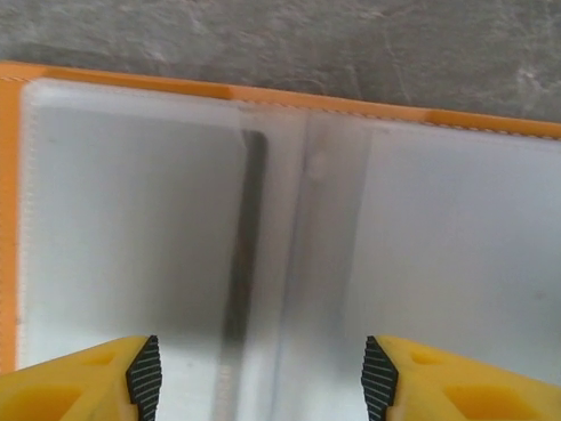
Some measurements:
<question>Report the depth value at the spot at pixel (455, 108). Measure in centimetres. Round it. Write numbers in words.</question>
<answer>ten centimetres</answer>
<question>What is the distance between the camera and the spot at pixel (425, 210)? Measure in centimetres. Round it. Write numbers in words.</question>
<answer>ten centimetres</answer>
<question>How far is the spot at pixel (14, 369) to the spot at pixel (227, 234)? Measure in centimetres. Round it. Write numbers in words.</question>
<answer>seven centimetres</answer>
<question>How far from the spot at pixel (534, 153) is the spot at pixel (455, 108)? Measure in centimetres. Round it. Write numbers in words.</question>
<answer>two centimetres</answer>
<question>What's the camera's distance to the spot at pixel (534, 153)? Measure in centimetres. Round it. Write numbers in words.</question>
<answer>nine centimetres</answer>
<question>What's the spatial distance between the spot at pixel (39, 212) and the spot at pixel (371, 249)? Measure in centimetres. Round it. Write numbers in words.</question>
<answer>eight centimetres</answer>
<question>Please report the distance between the lens and the spot at pixel (14, 369). Measure in centimetres. Round it. Write numbers in words.</question>
<answer>eleven centimetres</answer>
